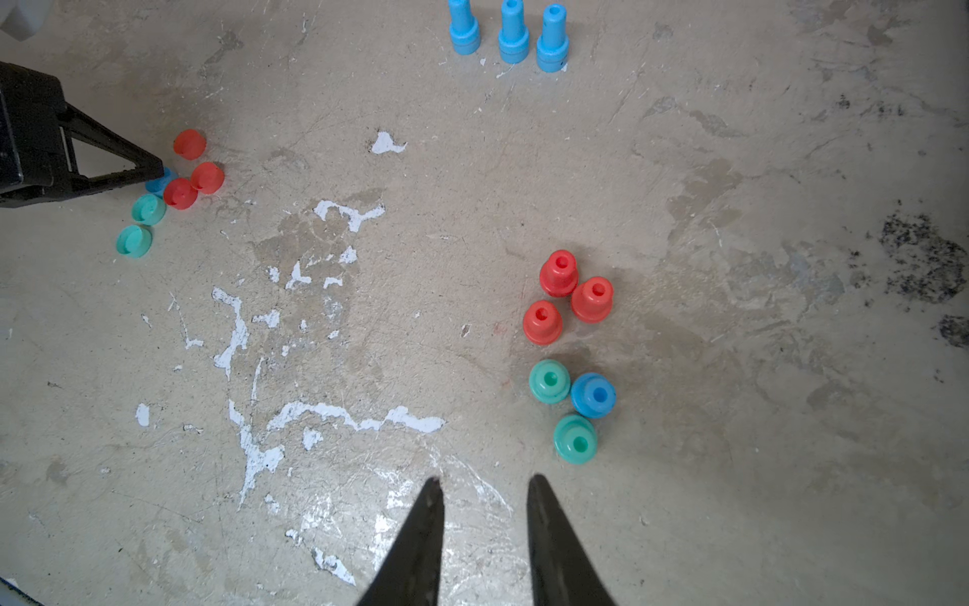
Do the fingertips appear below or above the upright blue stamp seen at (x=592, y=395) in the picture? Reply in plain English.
The fingertips appear below the upright blue stamp seen at (x=592, y=395) in the picture.
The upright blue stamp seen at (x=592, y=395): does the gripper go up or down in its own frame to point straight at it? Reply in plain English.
It's down in the gripper's frame.
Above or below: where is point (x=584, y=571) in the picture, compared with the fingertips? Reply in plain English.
In the picture, point (x=584, y=571) is below the fingertips.
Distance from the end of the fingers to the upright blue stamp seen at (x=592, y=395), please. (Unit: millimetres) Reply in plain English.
112 millimetres away.
